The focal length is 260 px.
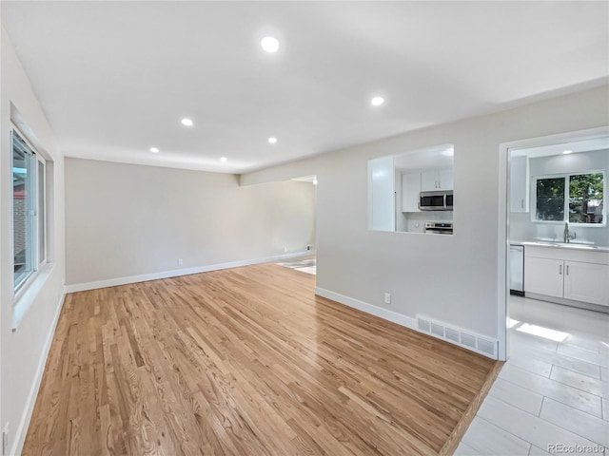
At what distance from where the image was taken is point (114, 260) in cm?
506

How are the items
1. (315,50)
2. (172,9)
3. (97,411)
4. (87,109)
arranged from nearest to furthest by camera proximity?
1. (172,9)
2. (315,50)
3. (97,411)
4. (87,109)

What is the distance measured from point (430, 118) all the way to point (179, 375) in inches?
138

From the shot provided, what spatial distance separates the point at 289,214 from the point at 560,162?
6048 mm

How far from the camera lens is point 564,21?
1.34 metres

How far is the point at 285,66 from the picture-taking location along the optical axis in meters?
1.75

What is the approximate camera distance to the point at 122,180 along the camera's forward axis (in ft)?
16.7

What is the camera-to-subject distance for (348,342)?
2.86 meters

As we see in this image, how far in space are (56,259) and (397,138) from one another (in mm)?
4753

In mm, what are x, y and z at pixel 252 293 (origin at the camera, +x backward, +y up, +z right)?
(-4652, -1180, -939)

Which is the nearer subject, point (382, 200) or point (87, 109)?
point (87, 109)

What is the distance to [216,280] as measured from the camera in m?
5.48

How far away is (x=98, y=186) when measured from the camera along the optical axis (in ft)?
16.0

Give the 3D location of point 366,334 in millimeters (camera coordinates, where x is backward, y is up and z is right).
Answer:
(-3031, -1263, 735)

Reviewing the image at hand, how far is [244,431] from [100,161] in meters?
5.38

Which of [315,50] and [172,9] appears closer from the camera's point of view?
[172,9]

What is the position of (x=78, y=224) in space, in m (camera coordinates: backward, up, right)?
(-4.67, 0.06, -4.10)

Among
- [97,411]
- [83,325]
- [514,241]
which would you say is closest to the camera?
[97,411]

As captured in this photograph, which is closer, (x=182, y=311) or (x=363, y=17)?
(x=363, y=17)

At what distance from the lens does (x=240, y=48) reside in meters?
1.57

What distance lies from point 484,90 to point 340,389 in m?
2.70

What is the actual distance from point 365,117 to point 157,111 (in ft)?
6.91

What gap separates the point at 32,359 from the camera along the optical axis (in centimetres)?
200
